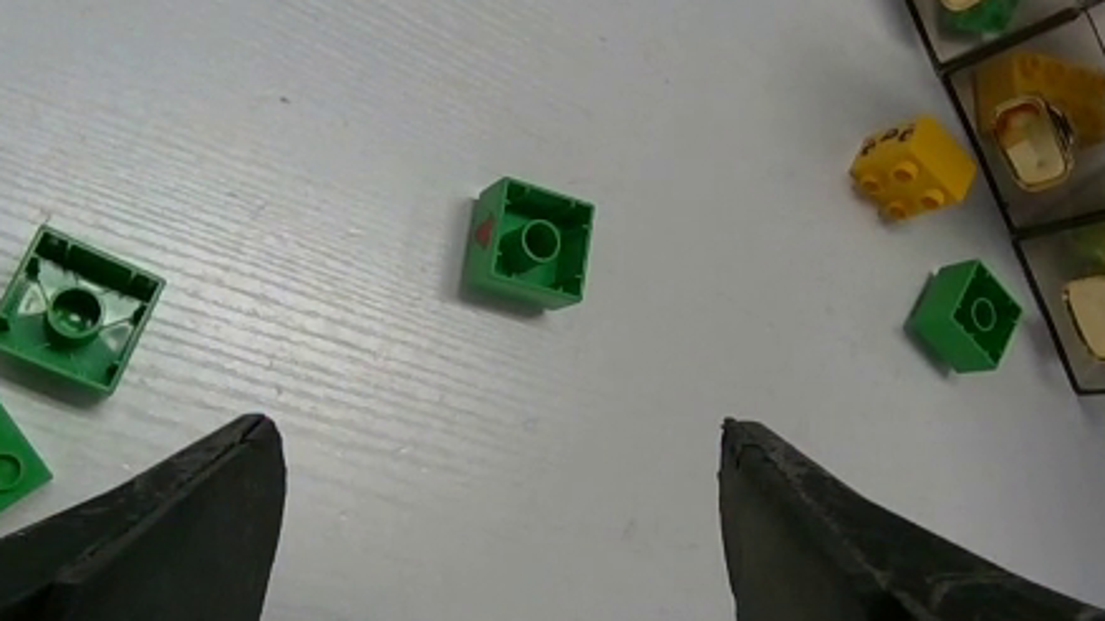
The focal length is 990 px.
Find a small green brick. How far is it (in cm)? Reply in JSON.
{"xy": [970, 314], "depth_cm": 38.5}
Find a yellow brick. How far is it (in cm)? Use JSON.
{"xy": [912, 167], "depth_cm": 37.1}
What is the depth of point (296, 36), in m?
0.30
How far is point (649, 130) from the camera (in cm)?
35.1
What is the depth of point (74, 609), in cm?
8.3
